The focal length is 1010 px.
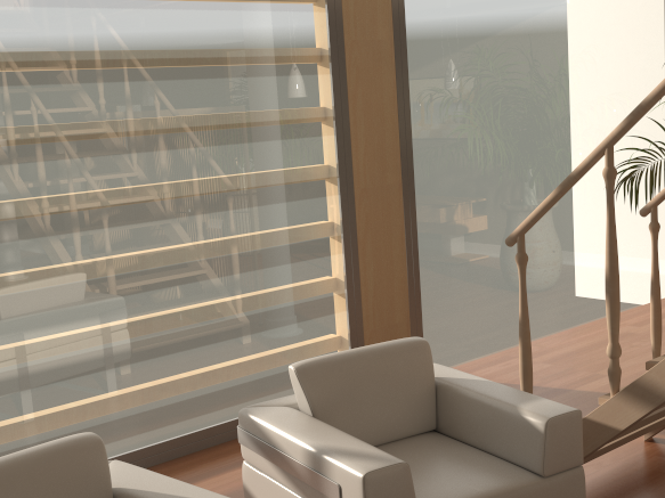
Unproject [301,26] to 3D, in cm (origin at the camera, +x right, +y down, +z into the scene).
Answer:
(-15, -114, 523)

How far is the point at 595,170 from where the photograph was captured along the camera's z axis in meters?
6.94

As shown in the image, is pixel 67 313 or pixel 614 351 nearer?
pixel 614 351

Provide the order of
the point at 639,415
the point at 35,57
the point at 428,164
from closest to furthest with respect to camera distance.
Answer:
the point at 639,415
the point at 35,57
the point at 428,164

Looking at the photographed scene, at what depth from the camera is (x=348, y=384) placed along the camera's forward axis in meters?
3.68

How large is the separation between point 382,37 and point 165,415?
2335 millimetres

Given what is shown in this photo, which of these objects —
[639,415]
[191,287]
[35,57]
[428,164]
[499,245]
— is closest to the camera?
[639,415]

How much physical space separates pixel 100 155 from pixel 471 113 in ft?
7.98

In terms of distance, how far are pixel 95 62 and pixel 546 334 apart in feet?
11.8

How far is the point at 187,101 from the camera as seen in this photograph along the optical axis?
15.9 ft

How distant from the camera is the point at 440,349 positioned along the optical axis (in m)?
6.08

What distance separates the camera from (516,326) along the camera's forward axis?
651 cm

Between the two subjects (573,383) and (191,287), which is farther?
(573,383)

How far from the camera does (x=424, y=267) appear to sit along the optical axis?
5.94 m

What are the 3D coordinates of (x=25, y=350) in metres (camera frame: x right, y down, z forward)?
(-1.30, 0.43, 4.43)

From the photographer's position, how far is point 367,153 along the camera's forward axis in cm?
557

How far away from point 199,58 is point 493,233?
232 centimetres

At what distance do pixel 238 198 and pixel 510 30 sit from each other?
2274 millimetres

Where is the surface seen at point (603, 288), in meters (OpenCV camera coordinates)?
(1.94, 0.29, 7.10)

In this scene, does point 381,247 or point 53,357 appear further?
point 381,247

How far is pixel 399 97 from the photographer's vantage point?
569 cm

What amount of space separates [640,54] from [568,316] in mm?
1999

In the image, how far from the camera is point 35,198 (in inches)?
174
